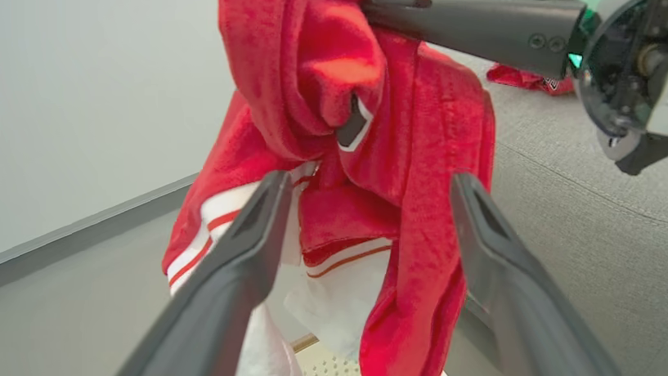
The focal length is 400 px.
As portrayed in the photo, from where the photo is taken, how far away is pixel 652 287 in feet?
1.15

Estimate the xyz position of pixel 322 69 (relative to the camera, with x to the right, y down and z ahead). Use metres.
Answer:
(-0.003, -0.039, 0.130)

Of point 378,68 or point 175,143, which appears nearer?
point 378,68

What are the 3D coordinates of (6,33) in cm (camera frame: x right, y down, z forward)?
(-44.7, -21.2, 54.4)

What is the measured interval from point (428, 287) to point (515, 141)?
0.34m

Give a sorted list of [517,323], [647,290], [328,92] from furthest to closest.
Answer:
[647,290] > [328,92] > [517,323]

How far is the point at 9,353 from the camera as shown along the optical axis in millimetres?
628

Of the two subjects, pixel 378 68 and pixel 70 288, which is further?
pixel 70 288

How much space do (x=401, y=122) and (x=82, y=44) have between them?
638mm

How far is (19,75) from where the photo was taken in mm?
578

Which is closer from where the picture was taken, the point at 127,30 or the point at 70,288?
the point at 127,30

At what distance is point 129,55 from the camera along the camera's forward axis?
0.65m

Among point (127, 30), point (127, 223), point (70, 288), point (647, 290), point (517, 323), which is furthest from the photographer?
point (127, 223)

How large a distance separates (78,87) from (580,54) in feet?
2.33

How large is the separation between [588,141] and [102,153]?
2.401 feet

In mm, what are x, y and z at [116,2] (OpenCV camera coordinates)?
(-330, -282, 602)

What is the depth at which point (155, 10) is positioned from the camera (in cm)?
64.0

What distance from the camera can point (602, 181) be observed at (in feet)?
1.22

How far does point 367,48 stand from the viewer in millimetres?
130

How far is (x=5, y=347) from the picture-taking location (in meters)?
0.64

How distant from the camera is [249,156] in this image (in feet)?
0.49

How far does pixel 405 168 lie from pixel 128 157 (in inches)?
27.77

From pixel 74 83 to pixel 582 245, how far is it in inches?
28.50
